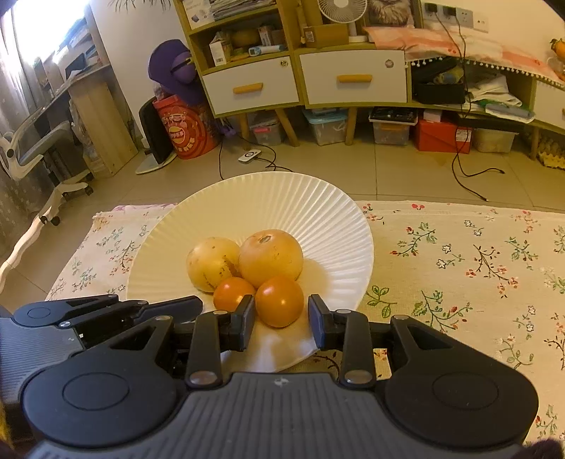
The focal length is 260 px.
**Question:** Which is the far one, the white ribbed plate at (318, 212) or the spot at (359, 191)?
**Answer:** The spot at (359, 191)

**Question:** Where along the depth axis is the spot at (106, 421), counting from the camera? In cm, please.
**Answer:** 3.4cm

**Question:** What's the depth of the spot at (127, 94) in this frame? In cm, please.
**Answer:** 127.0cm

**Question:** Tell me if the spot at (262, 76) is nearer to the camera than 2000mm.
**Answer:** Yep

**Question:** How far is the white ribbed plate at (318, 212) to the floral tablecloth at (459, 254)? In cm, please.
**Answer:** 13.8cm

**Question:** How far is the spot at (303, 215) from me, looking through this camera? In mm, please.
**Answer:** 244mm

